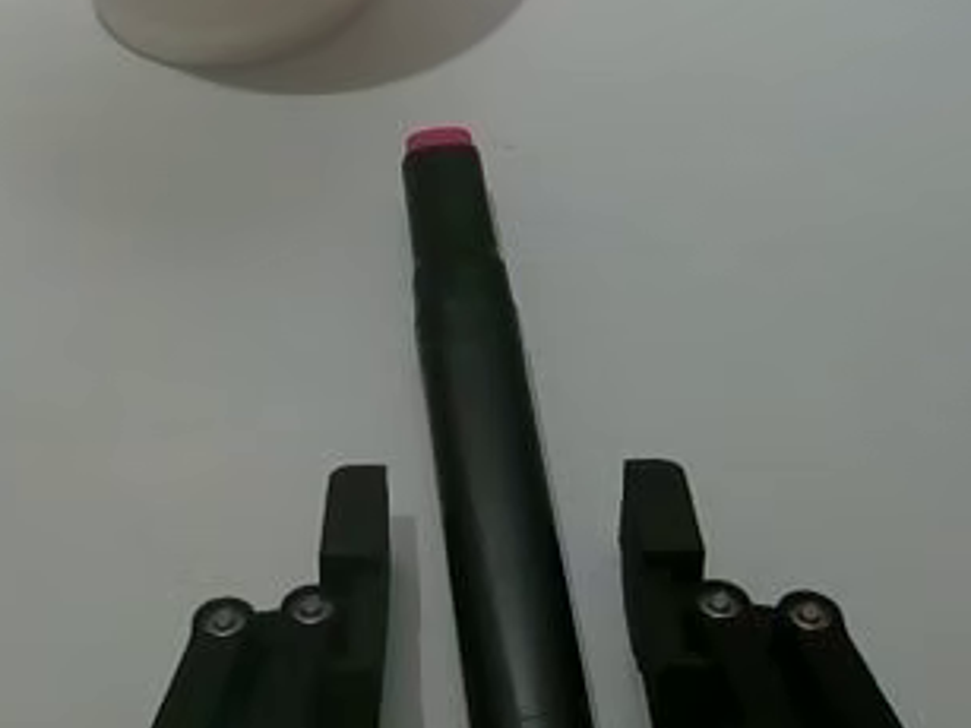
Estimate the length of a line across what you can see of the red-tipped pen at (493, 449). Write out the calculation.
True size ≈ 1.6 cm
Edge pixels: (433, 460), (539, 442)
Apparent size = √((539 − 433)² + (460 − 442)²) = 108 px
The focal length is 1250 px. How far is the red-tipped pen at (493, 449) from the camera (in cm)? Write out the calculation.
Distance = focal length × true size ÷ apparent size = 1250 × 1.6 ÷ 108 = 18.5 cm
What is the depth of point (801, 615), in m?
0.153
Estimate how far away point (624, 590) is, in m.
0.178
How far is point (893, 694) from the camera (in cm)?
16.9
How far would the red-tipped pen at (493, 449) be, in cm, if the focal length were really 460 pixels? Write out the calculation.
Distance = focal length × true size ÷ apparent size = 460 × 1.6 ÷ 108 = 6.8 cm
